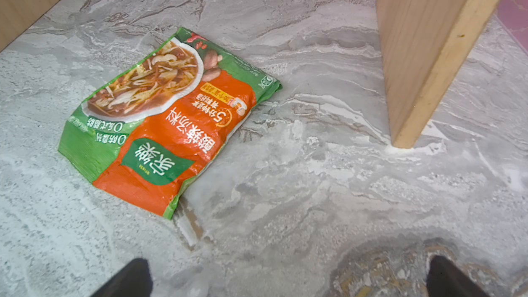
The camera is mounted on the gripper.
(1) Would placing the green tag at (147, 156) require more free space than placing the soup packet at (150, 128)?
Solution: No
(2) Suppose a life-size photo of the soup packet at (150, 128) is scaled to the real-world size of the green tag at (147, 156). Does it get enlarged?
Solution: No
